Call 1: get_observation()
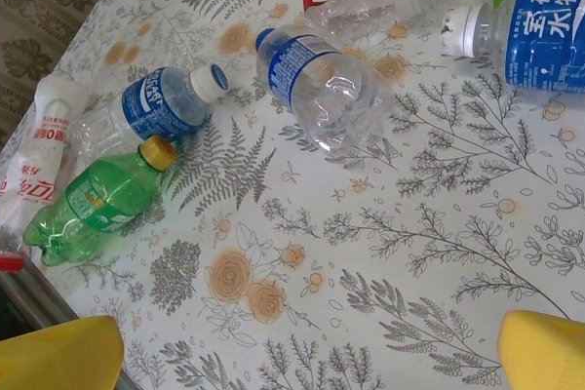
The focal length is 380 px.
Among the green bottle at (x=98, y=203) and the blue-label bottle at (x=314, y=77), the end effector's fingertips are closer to the blue-label bottle.
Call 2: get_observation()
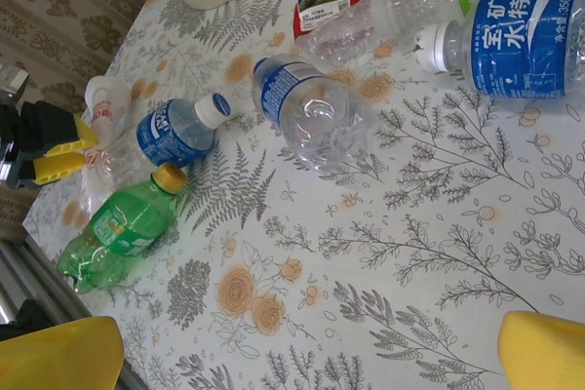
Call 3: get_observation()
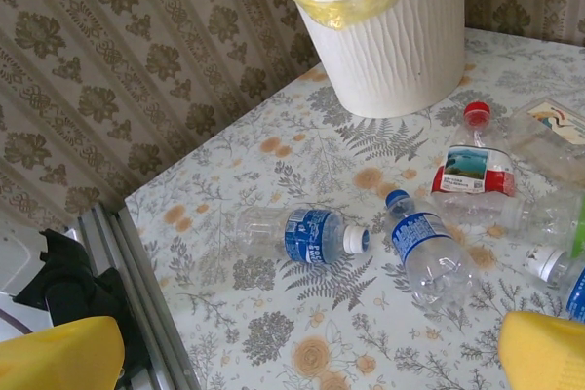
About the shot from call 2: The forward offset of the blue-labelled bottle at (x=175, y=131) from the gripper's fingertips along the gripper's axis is 279 millimetres.
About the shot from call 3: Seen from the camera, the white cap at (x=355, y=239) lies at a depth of 417 millimetres.
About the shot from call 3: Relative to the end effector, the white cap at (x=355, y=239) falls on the right.
